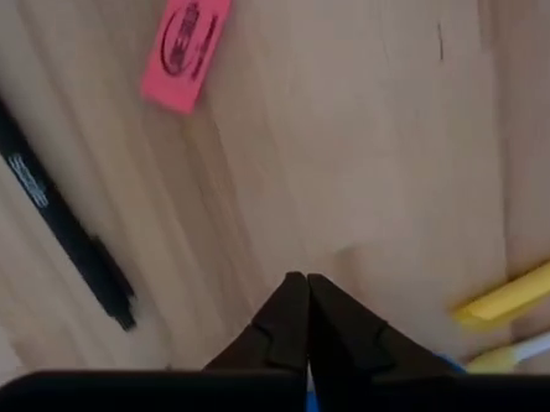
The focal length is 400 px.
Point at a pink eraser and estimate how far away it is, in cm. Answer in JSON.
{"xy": [185, 53], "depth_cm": 13.6}
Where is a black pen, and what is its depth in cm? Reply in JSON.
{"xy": [20, 167], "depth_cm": 14.1}
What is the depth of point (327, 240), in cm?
17.4
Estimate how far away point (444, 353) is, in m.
0.21
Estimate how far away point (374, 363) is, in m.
0.06
